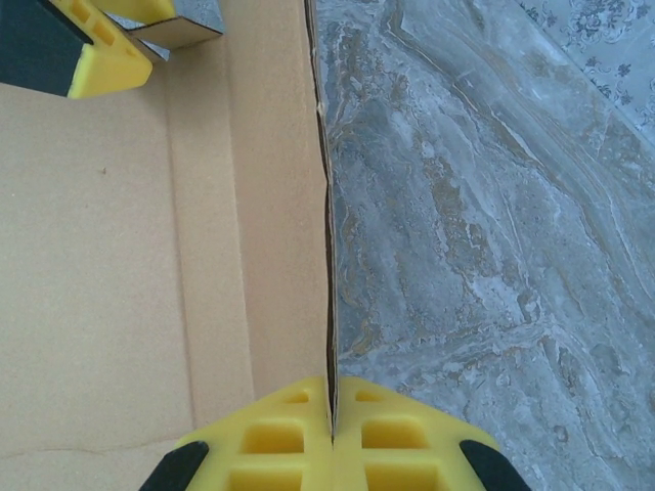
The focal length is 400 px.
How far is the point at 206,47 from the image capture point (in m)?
0.270

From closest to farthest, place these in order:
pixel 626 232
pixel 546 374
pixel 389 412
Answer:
pixel 389 412, pixel 546 374, pixel 626 232

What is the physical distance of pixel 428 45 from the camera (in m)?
0.401

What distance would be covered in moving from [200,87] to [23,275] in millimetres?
167

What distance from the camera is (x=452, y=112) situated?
1.266 feet

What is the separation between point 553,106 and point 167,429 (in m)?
0.443

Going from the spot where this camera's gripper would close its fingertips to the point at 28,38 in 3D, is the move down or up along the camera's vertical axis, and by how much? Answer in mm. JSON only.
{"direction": "up", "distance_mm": 125}

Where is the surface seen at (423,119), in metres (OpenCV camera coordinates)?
(0.090, -0.121, 0.381)

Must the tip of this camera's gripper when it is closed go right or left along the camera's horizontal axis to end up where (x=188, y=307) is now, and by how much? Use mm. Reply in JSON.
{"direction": "left", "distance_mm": 92}

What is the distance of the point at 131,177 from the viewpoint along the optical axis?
0.263 metres

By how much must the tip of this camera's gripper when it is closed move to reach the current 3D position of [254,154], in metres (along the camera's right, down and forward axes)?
(-0.047, -0.091, 0.152)

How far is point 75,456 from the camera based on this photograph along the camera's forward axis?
0.815 ft

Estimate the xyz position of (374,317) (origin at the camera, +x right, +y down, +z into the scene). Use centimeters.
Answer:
(3.7, 5.9, 33.2)

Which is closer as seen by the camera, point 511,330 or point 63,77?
point 63,77

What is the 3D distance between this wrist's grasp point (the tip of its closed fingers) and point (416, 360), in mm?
251

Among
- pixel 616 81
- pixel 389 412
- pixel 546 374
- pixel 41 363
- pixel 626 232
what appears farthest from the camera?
pixel 616 81

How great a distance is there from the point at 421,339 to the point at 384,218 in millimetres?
108

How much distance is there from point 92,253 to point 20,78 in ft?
0.364

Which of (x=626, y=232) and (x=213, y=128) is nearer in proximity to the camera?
(x=213, y=128)

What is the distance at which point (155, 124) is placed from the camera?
0.267 metres

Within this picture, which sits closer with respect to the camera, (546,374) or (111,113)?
(111,113)

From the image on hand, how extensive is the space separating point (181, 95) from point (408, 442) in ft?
0.871

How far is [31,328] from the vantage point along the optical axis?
0.825 feet

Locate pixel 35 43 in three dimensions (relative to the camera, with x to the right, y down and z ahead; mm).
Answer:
(-128, -88, 173)

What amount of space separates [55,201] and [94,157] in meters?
0.038

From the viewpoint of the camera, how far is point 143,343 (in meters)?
0.257

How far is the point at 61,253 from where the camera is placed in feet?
0.840
